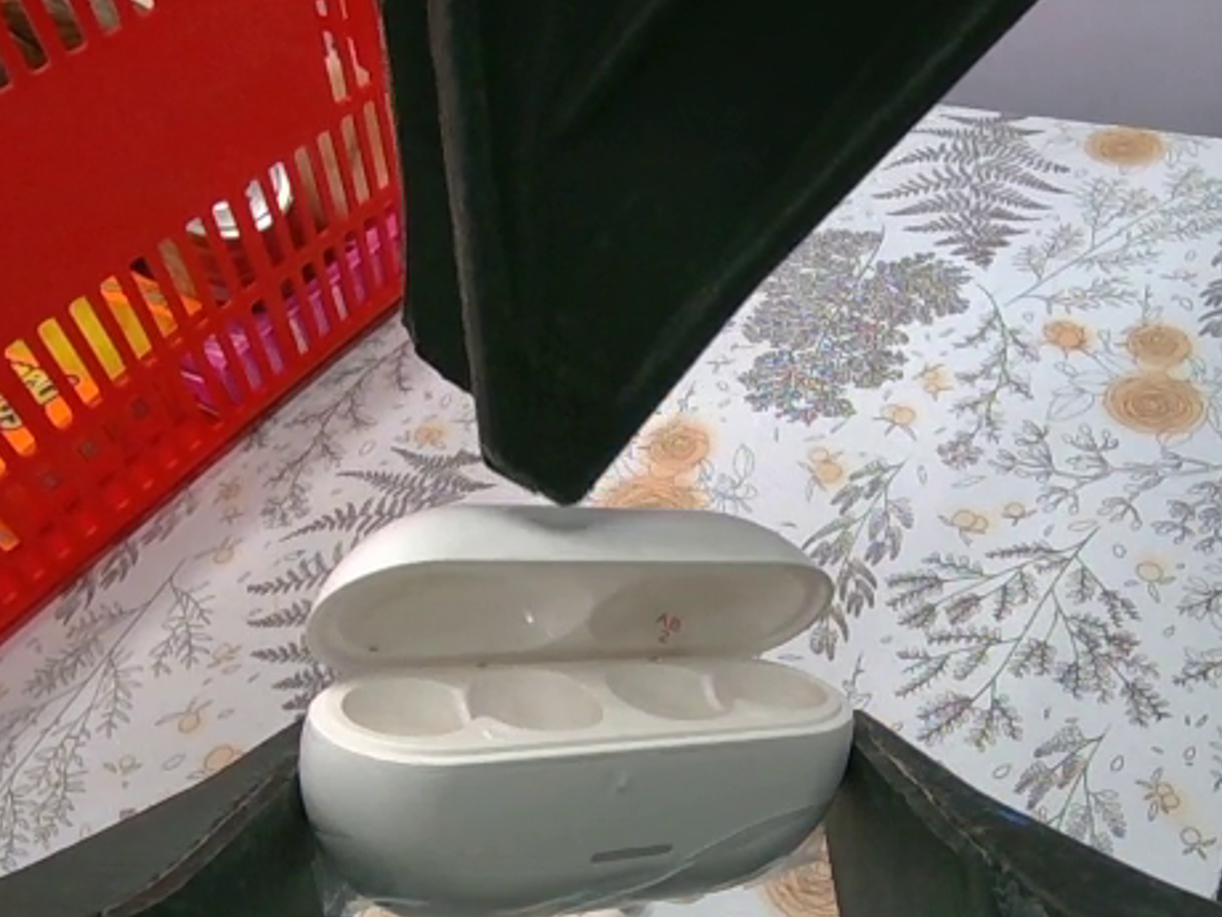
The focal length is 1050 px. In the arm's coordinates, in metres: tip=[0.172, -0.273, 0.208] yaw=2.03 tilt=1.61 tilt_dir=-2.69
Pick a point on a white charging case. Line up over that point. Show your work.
White charging case: pixel (551, 732)
Where the gripper would land: (599, 728)
Offset right in the image ≈ 0.000 m
Offset up in the image ≈ -0.023 m
Image right, in the arm's axes = (cos(yaw), sin(yaw)) = (cos(2.03), sin(2.03)) = (-0.443, 0.896)
Image up, in the arm's axes = (-sin(yaw), cos(yaw)) = (-0.896, -0.443)
Move = offset right × image right + offset up × image up = 0.000 × (-0.443, 0.896) + (-0.023) × (-0.896, -0.443) = (0.021, 0.010) m
Target = tip + move = (0.172, -0.273) + (0.021, 0.010) = (0.193, -0.263) m
Distance to move = √(0.021² + 0.010²) = 0.023 m
Lined up before the move (within 0.02 m)? 0.023 ≥ 0.02, so no
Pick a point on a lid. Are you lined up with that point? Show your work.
Lid: pixel (474, 580)
Where the gripper would land: (599, 728)
Offset right in the image ≈ -0.008 m
Offset up in the image ≈ -0.008 m (measured in the arm's xy plane; from this camera angle, the point appears above the landing spot)
Image right, in the arm's axes = (cos(yaw), sin(yaw)) = (cos(2.03), sin(2.03)) = (-0.443, 0.896)
Image up, in the arm's axes = (-sin(yaw), cos(yaw)) = (-0.896, -0.443)
Move = offset right × image right + offset up × image up = -0.008 × (-0.443, 0.896) + (-0.008) × (-0.896, -0.443) = (0.011, -0.004) m
Target = tip + move = (0.172, -0.273) + (0.011, -0.004) = (0.183, -0.277) m
Distance to move = √(0.011² + (-0.004)²) = 0.012 m
Lined up (within 0.02 m)? 0.012 < 0.02, so yes
